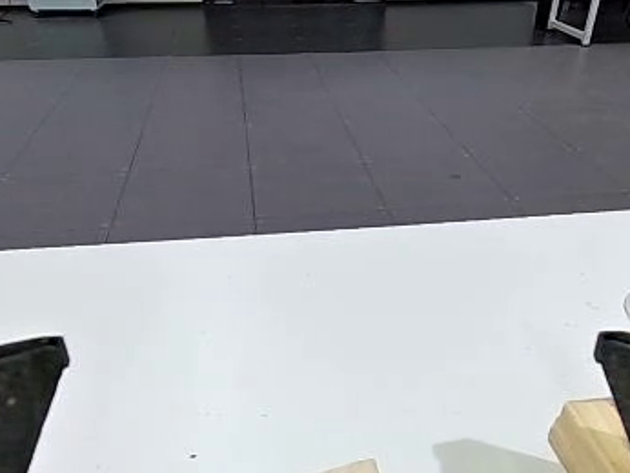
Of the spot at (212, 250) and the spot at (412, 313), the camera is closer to the spot at (412, 313).
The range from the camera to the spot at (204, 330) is 14.1 in.
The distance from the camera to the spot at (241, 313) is 14.7 in.
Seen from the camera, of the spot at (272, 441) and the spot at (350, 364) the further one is the spot at (350, 364).
